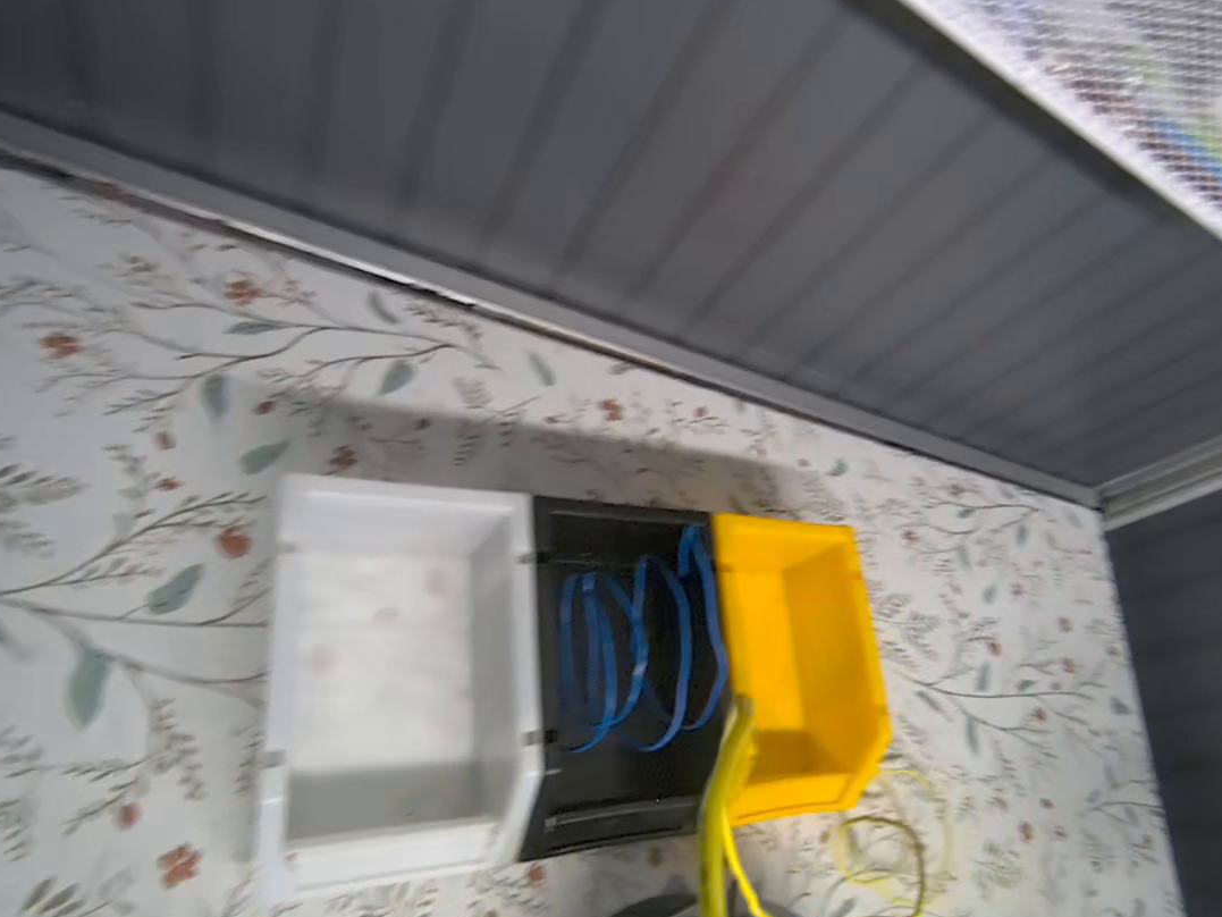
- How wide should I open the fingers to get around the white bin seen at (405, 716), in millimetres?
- about 121 mm
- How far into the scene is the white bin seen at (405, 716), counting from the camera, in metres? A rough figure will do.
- about 0.43 m
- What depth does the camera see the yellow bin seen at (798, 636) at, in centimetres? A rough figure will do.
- about 58 cm
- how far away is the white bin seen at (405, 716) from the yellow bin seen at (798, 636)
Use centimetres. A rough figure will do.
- about 28 cm
